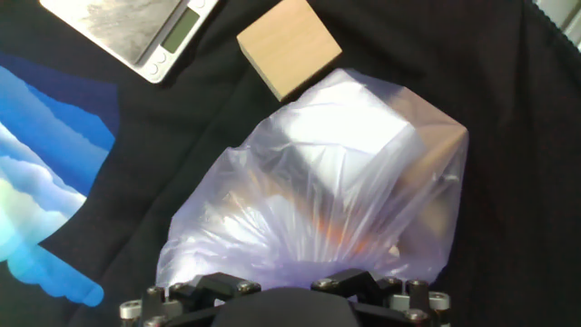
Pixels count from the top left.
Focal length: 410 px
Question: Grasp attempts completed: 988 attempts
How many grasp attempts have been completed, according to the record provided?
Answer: 988 attempts

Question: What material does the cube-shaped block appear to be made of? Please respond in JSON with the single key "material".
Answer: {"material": "wood"}

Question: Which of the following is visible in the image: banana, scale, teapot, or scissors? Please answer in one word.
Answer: Scale

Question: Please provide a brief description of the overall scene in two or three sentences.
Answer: A translucent, pale purple plastic bag holding several items lies on a black cloth, directly in front of a dark gripper. Near it are a light-coloured cube and part of a device with a metal plate and a small display. A blue and white cloud-like design appears at the left side of the view.

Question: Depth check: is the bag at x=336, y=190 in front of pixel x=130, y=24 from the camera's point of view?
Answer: Yep

